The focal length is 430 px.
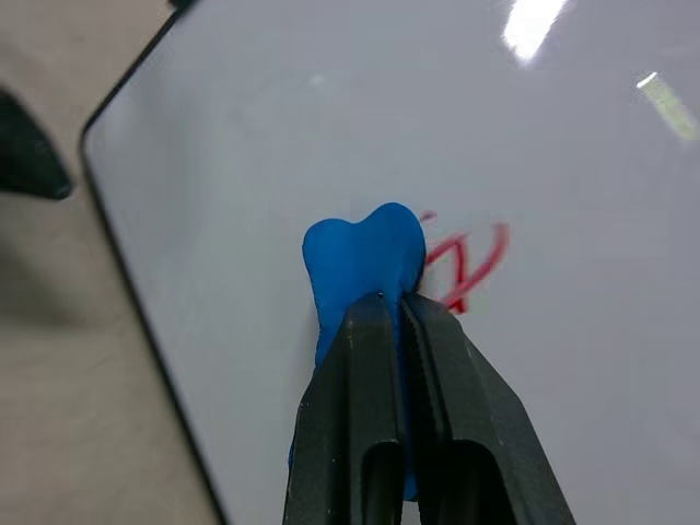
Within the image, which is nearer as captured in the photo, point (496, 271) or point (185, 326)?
point (496, 271)

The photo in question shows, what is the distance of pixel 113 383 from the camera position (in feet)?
0.520

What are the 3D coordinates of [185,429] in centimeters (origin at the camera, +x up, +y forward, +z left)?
(-6.3, 16.2, 6.0)

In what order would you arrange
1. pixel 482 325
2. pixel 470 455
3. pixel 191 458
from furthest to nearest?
pixel 191 458 > pixel 482 325 > pixel 470 455

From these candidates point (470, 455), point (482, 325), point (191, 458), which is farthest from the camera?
point (191, 458)

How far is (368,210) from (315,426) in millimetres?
78

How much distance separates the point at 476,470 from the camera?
0.199 ft

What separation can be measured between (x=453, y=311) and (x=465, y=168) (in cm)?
3.9

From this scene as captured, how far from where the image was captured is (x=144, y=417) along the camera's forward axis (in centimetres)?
15.7

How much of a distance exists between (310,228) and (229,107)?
0.221ft

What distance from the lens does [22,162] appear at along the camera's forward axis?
13.7 cm

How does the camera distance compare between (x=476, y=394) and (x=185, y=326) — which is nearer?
(x=476, y=394)

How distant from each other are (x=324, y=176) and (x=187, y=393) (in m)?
0.094

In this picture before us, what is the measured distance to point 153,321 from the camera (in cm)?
17.2

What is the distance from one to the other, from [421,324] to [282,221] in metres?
0.079

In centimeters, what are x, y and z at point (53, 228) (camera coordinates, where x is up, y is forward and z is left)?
(1.5, 18.4, 12.5)

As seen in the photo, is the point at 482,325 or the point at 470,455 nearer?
the point at 470,455

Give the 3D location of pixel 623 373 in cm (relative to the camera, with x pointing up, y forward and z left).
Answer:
(-2.4, 9.3, -6.1)

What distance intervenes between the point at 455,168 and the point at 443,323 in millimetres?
57

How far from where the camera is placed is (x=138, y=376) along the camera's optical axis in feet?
0.542

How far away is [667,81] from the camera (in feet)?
0.328

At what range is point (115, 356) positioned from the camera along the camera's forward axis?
0.166 metres

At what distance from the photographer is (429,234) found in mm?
120
